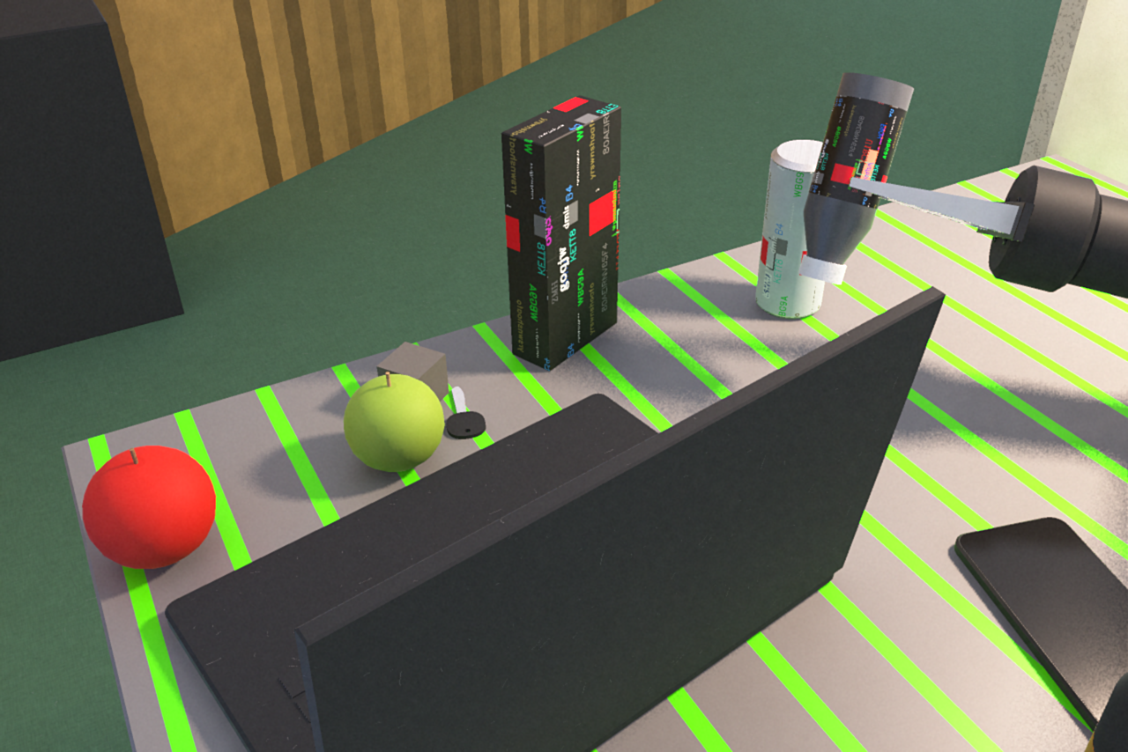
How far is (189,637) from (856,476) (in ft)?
1.203

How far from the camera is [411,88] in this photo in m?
3.606

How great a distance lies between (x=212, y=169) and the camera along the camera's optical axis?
303.3 centimetres

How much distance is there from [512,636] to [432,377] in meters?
0.361

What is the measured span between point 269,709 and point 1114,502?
1.718 ft

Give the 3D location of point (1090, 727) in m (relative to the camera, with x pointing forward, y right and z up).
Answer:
(0.527, 0.265, -0.177)

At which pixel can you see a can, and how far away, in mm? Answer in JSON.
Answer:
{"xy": [788, 234], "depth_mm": 796}

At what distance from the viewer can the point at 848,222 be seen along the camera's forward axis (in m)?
0.692

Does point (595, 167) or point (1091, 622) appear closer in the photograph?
point (1091, 622)

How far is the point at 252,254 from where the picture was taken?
289.0cm

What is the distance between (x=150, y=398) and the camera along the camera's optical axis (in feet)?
7.732

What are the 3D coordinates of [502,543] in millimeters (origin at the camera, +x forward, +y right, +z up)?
(356, -21, -57)

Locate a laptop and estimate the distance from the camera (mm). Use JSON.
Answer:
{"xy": [560, 568], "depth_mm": 393}

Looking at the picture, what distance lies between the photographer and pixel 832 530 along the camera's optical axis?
0.562 meters

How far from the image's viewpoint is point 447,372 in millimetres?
788

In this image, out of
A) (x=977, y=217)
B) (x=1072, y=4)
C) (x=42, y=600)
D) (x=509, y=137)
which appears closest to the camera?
(x=977, y=217)

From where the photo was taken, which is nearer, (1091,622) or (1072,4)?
(1091,622)

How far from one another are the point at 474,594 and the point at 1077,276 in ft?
1.625

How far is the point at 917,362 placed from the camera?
50.3 cm
